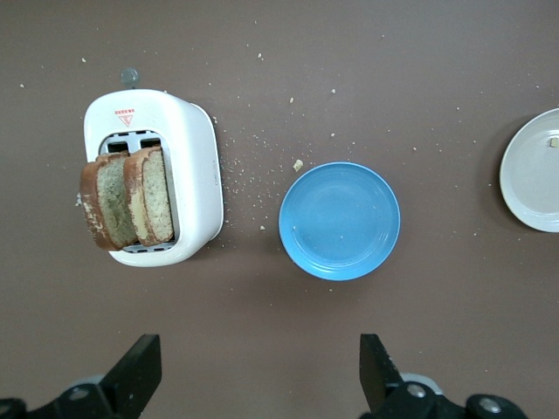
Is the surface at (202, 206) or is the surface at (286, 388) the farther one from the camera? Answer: surface at (286, 388)
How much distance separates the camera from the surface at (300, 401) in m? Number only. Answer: 0.640
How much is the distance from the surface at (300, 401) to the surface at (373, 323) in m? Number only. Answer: 0.208
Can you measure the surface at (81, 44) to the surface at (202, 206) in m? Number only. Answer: 0.357
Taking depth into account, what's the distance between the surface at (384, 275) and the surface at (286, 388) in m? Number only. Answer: 0.286
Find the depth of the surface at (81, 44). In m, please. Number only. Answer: 0.542
